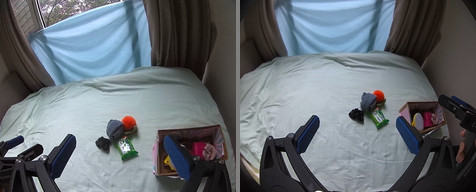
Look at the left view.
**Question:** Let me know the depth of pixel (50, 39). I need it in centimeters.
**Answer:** 81.6

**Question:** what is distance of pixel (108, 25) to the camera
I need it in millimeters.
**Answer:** 774

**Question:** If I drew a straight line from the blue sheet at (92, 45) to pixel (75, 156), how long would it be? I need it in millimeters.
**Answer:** 929

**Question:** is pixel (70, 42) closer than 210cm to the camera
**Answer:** yes

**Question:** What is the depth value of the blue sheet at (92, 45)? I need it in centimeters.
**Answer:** 90.9

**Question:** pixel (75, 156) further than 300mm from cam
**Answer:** yes

